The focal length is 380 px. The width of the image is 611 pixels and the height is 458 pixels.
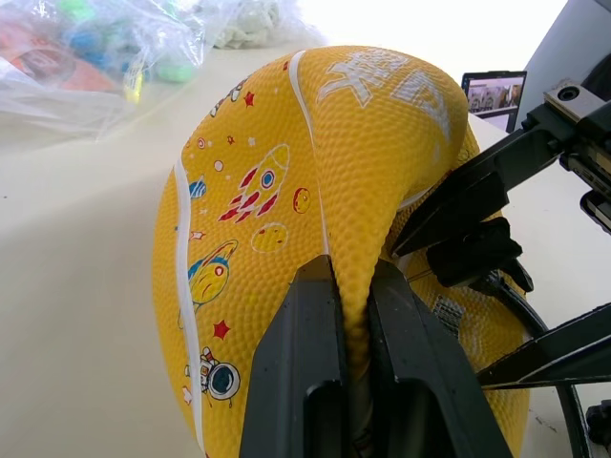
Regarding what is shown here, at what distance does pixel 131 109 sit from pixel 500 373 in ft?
1.08

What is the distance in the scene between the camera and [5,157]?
0.25 meters

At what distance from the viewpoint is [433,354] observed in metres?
0.06

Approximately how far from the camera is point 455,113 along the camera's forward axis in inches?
4.68

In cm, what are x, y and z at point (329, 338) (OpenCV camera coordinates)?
(0.4, 1.8, 6.2)

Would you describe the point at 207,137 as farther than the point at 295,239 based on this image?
Yes

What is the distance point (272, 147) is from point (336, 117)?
0.05 metres

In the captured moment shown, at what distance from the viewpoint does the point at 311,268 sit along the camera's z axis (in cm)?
8.3

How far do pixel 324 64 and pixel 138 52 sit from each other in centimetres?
31.7

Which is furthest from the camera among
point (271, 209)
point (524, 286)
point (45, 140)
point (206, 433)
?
point (45, 140)

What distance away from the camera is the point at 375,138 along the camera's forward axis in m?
0.09

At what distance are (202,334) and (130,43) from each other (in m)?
0.35

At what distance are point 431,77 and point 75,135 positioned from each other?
27.1 centimetres

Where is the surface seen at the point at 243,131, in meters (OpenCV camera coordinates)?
(-0.024, -0.038, 0.141)

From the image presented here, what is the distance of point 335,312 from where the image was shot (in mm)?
67

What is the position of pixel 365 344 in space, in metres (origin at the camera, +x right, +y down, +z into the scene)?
(0.011, 0.021, 0.070)

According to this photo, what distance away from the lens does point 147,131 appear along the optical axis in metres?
0.31

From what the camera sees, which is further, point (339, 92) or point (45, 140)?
point (45, 140)

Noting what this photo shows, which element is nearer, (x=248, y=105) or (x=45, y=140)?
(x=248, y=105)

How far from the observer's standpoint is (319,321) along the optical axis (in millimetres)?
65

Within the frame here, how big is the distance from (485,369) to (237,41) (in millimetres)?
491

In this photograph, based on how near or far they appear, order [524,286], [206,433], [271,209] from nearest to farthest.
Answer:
[206,433], [271,209], [524,286]

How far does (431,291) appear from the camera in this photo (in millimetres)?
144
